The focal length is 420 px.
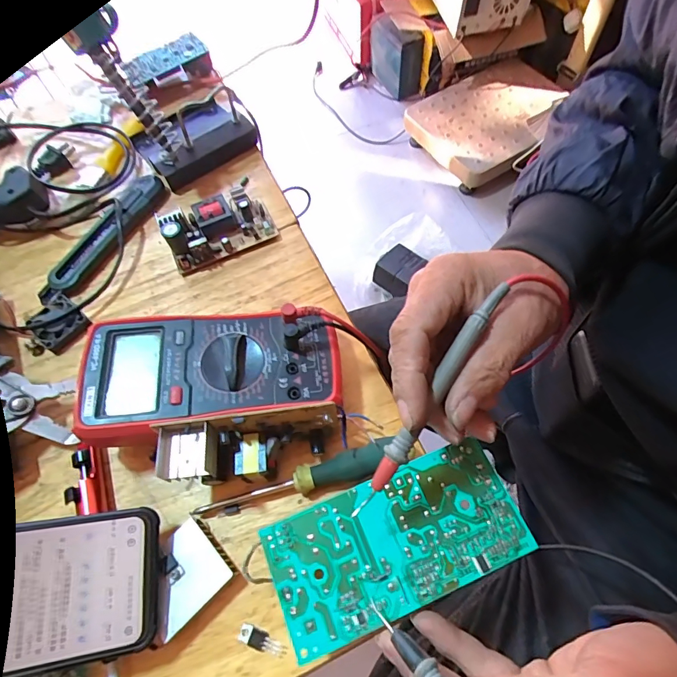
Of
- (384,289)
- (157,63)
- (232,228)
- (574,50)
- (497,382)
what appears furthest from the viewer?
(574,50)

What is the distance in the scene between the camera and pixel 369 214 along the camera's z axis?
52.68 inches

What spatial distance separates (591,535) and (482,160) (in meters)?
0.937

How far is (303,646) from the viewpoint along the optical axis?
22.7cm

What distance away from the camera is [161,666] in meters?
0.259

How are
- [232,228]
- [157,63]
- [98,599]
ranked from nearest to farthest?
[98,599] → [232,228] → [157,63]

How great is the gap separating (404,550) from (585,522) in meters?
0.224

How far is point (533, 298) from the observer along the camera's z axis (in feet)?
0.746

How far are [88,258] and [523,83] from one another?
1.242 metres

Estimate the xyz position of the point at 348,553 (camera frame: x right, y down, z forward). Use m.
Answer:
(0.006, 0.126, 0.246)

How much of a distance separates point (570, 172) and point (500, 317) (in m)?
0.134

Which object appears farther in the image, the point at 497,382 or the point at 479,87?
the point at 479,87

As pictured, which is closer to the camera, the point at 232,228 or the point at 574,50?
the point at 232,228

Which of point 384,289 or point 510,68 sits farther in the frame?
point 510,68

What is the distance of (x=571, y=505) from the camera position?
38.0cm

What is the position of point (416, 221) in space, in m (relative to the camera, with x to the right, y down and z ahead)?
(0.186, -0.279, 1.002)

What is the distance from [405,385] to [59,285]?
33.4 centimetres

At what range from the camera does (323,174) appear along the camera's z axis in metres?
1.217

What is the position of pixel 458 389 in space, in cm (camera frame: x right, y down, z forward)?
(6.3, 2.7, 21.9)

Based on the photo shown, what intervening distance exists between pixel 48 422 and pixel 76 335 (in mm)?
79

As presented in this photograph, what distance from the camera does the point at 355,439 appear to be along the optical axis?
0.316 m

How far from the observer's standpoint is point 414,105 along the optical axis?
1.169 m

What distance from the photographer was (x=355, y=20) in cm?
133.4
